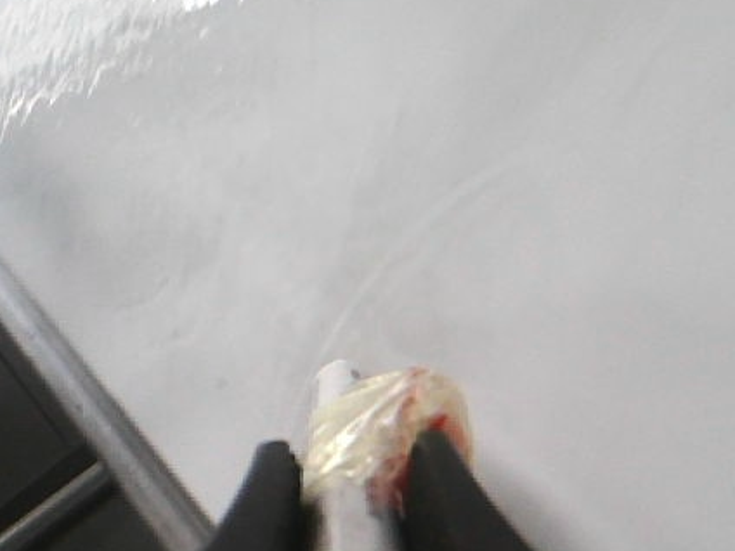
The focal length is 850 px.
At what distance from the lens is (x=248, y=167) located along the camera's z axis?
0.975 ft

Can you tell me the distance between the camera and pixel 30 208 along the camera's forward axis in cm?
39.4

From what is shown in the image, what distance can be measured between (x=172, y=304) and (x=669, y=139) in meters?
0.19

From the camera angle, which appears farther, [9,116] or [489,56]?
[9,116]

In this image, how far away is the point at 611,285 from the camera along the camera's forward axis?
0.21 m

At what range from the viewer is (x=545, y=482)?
0.691 ft

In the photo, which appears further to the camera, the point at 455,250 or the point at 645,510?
the point at 455,250

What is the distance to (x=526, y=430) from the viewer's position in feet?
0.71

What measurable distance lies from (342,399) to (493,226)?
11.2 cm

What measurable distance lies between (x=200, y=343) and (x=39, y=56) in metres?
0.19

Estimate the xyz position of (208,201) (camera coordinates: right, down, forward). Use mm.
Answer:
(-58, -27, 310)

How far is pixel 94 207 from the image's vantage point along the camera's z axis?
0.36 metres

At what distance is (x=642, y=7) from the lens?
0.21 meters

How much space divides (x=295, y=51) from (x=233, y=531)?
0.23 m

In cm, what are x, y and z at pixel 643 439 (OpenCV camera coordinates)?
(6.3, 3.8, 19.7)

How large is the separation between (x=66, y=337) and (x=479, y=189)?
0.21m

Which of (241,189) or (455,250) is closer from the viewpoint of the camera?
(455,250)

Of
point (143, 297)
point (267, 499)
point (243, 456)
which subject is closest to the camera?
point (267, 499)

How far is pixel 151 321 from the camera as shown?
32.1cm

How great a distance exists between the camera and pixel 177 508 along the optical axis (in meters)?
0.29

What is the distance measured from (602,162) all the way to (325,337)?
100mm

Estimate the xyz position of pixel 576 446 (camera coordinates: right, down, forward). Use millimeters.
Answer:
(51, 41, 207)

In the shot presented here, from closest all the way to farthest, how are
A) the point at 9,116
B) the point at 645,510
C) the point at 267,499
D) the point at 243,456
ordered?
the point at 267,499, the point at 645,510, the point at 243,456, the point at 9,116
